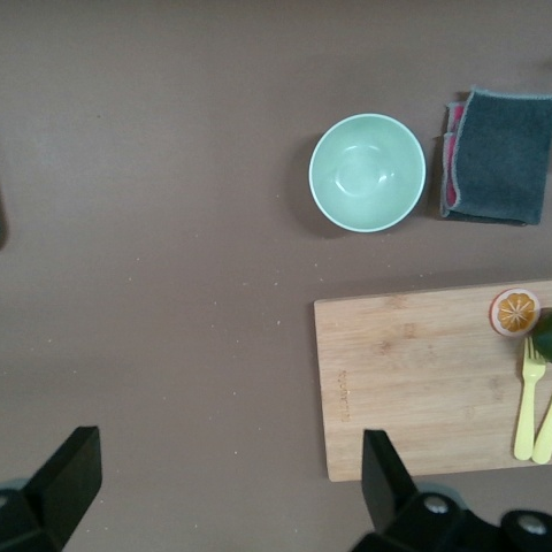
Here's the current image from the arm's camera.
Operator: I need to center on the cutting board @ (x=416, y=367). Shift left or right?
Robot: right
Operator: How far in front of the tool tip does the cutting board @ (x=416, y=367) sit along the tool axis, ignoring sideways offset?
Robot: about 36.1 cm
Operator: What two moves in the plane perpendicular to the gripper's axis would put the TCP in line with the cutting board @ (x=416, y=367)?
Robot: right: 19.7 cm, then down: 9.1 cm
